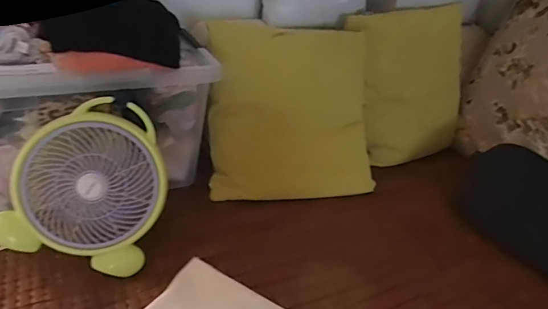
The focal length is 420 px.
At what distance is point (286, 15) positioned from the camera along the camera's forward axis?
104.9 cm

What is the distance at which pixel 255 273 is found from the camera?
935mm

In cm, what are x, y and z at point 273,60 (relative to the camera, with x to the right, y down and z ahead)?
(-0.1, -21.2, 94.9)

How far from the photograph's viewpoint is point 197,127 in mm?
836

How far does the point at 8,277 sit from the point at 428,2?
44.97 inches

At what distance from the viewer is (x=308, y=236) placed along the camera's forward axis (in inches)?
38.86

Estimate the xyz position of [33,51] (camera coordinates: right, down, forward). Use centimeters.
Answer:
(-36.9, -15.9, 64.6)

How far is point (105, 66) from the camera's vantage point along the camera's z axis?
0.67 meters

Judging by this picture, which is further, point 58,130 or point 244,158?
point 244,158

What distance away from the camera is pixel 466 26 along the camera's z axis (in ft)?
4.28

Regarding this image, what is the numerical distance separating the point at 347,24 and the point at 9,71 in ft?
2.39

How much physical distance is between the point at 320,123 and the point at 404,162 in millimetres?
308

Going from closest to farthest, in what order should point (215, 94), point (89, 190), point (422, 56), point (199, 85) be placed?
point (89, 190) → point (199, 85) → point (215, 94) → point (422, 56)

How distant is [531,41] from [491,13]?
178 mm

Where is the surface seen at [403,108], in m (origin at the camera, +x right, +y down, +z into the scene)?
(0.345, -0.123, 1.126)

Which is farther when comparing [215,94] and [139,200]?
[215,94]

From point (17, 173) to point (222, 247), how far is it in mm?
437

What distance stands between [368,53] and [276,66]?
248 mm

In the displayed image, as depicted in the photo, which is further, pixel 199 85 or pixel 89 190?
pixel 199 85

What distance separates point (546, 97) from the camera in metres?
1.03

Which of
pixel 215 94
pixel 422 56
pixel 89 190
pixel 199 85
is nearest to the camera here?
pixel 89 190

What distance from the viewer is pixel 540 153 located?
104.7 cm

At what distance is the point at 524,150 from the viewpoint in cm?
108.5
